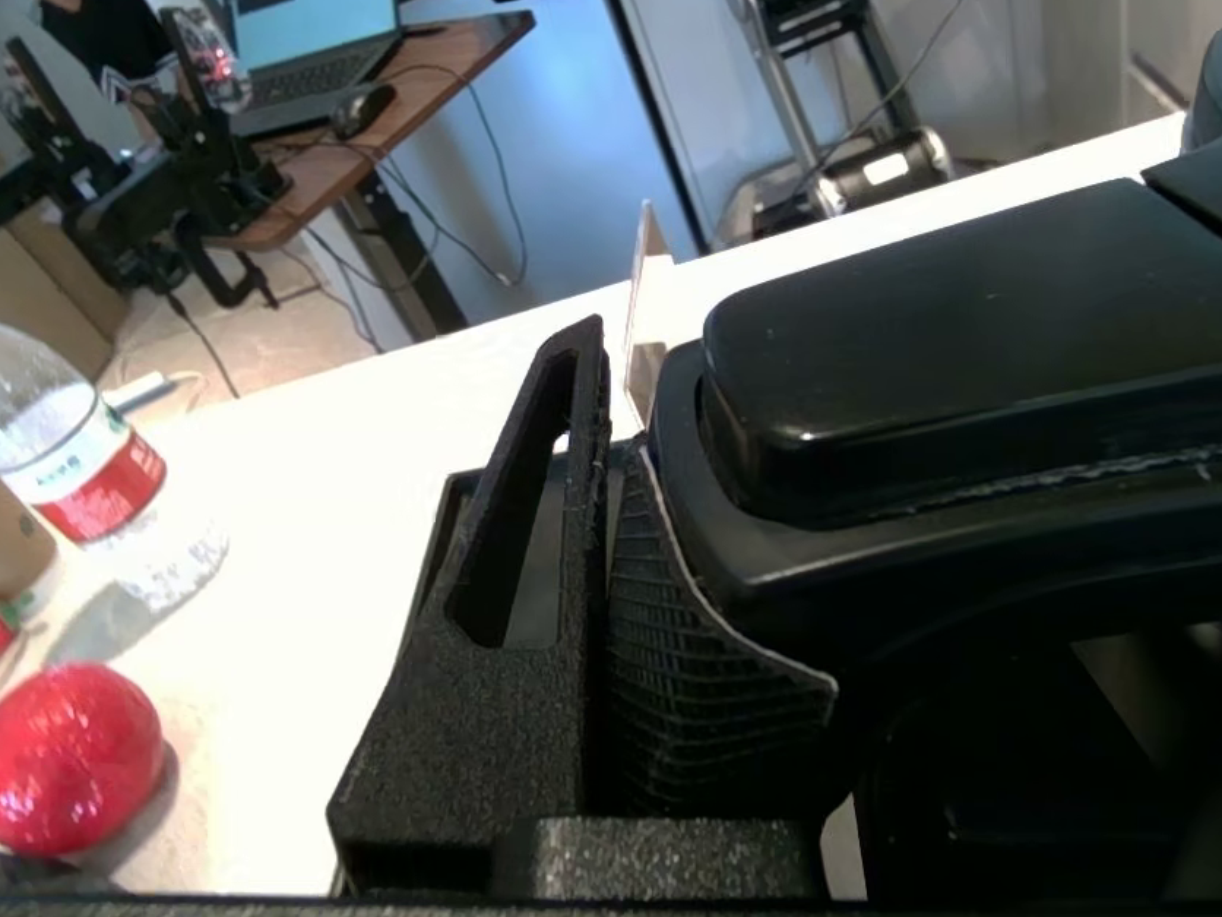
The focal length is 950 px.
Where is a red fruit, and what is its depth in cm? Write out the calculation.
Pixel: (60, 768)
Opposite edges: (2, 699), (125, 822)
Size in the image = sqrt((125 - 2)^2 + (822 - 699)^2) = 174 px
True size: about 7.6 cm
Depth = focal length * true size / size in the image = 950 * 7.6 / 174 = 41.5 cm
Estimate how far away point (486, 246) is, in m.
2.036
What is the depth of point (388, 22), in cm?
139.0
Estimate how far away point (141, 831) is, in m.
0.430
